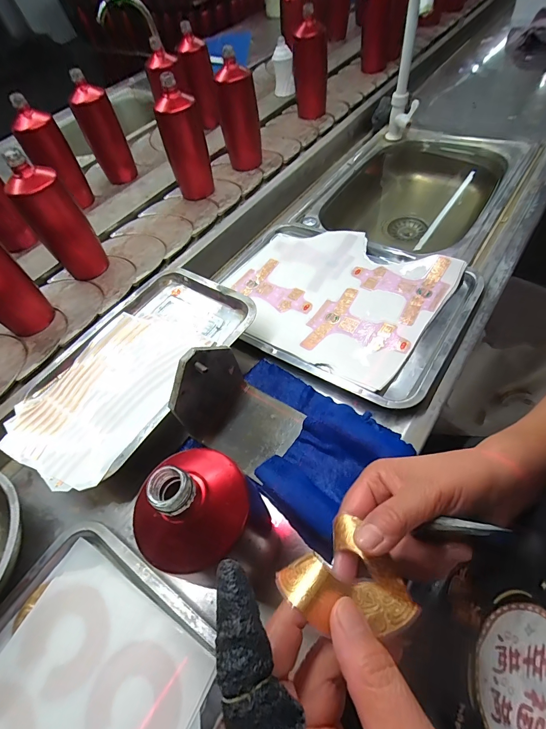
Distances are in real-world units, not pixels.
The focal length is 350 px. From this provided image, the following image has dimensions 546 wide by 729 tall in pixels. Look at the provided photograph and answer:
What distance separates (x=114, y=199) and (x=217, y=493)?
778 mm

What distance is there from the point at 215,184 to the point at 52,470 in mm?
682

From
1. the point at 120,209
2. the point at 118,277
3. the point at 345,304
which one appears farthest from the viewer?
the point at 120,209

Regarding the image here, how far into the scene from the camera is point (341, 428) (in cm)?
37.4

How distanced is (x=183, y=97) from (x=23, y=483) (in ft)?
2.28

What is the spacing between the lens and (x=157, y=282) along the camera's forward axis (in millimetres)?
564

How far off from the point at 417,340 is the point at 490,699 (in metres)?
0.36

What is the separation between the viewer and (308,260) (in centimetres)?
61.1

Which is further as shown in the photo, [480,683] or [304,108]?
[304,108]

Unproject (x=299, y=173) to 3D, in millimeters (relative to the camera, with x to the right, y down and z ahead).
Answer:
(61, -437, 795)

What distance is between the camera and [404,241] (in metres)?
0.74

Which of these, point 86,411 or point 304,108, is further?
point 304,108

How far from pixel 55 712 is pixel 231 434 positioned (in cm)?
28.8

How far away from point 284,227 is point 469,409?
32.11 inches

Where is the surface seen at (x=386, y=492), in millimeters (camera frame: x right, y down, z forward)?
(80, 90, 245)

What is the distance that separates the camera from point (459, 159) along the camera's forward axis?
85.8 cm

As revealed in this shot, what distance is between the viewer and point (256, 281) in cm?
59.9

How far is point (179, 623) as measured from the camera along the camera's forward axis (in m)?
0.33

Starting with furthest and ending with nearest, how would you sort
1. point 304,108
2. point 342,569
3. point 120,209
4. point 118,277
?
point 304,108
point 120,209
point 118,277
point 342,569

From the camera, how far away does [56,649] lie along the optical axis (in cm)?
33.1

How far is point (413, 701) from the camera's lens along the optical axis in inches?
5.30

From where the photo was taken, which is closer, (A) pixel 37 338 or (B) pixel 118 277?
(A) pixel 37 338

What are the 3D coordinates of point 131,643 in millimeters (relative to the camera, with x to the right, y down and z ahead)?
(-132, 260, 325)
